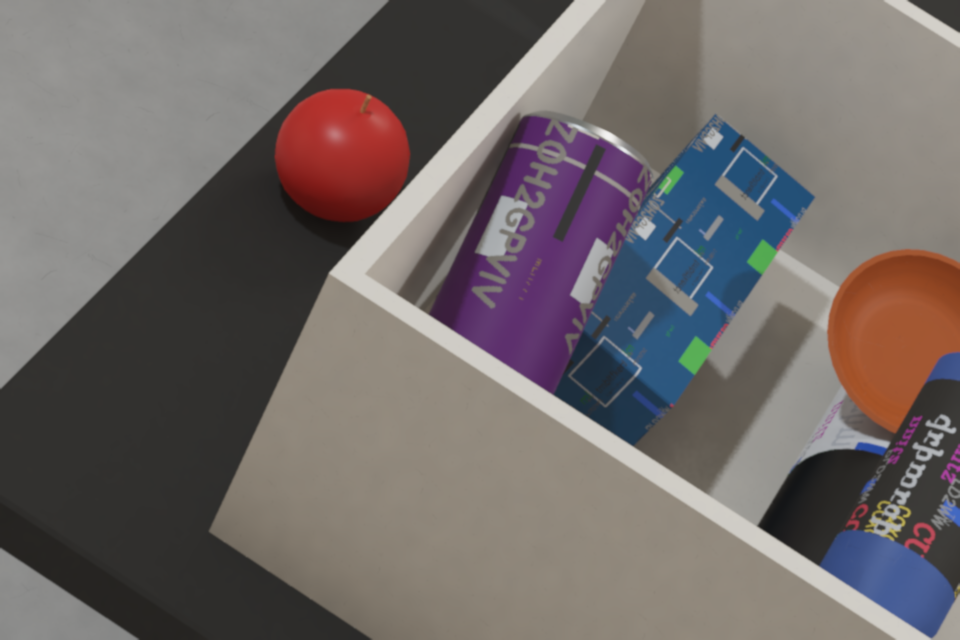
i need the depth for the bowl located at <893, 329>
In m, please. about 1.34 metres
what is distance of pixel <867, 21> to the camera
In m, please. about 1.42 metres
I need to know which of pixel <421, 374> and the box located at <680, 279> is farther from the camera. the box located at <680, 279>
